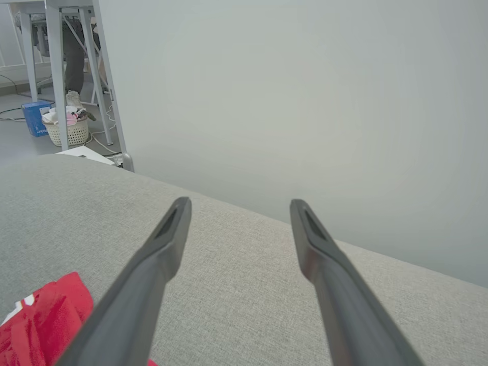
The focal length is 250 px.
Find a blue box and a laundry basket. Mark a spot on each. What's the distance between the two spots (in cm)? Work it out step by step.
Blue box: at (36, 108), depth: about 161.3 cm
Laundry basket: at (77, 130), depth: about 148.2 cm
Offset across the image: about 40.2 cm
Depth offset = 161.3 - 148.2 = 13.1 cm
Distance = sqrt(offset across the image^2 + depth offset^2) = sqrt(40.2^2 + 13.1^2) = 42.3 cm
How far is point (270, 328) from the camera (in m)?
0.255
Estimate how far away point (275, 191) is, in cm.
61.8
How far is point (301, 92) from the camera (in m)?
0.485
